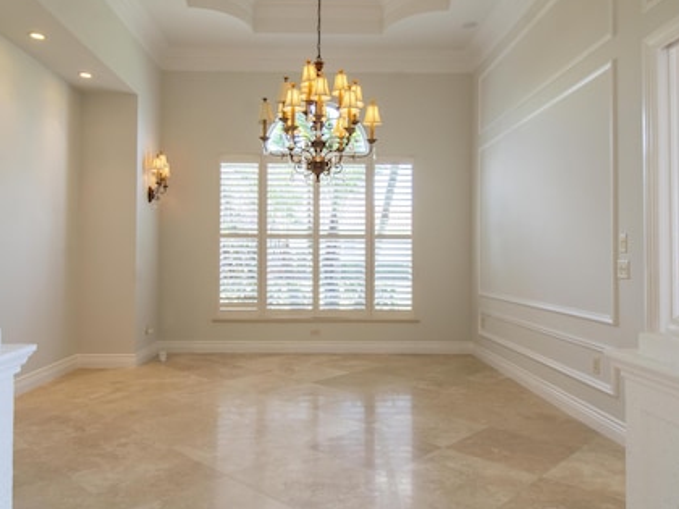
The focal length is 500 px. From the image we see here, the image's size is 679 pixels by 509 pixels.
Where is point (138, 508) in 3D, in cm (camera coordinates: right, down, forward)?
(-93, 117, 227)

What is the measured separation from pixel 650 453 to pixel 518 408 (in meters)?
2.46

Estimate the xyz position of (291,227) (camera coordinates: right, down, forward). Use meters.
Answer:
(-0.60, -0.34, 6.13)

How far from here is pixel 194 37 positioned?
5604 mm

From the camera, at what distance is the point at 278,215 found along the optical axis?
20.1 feet

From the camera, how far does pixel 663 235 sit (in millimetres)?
3028

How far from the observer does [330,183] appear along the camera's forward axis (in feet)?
20.3

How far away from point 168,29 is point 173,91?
76 cm

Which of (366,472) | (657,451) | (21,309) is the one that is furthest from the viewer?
(21,309)

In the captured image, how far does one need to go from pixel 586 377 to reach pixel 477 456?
1227 millimetres

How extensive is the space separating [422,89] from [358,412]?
13.5 feet

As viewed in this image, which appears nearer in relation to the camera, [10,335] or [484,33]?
[10,335]

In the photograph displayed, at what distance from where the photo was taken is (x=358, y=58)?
19.9 feet

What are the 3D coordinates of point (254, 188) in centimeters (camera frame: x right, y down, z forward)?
(-105, -82, 608)

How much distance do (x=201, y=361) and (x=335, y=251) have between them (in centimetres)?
205

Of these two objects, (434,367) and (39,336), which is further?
(434,367)

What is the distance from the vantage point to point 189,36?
18.2ft

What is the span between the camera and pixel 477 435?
3383 millimetres

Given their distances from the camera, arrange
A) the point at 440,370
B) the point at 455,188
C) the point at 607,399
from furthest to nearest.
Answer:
the point at 455,188 > the point at 440,370 > the point at 607,399

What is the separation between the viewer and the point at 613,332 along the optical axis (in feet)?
11.2

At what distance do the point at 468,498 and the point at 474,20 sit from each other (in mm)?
4711

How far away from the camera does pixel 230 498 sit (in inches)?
94.2

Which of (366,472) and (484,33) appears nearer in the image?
(366,472)
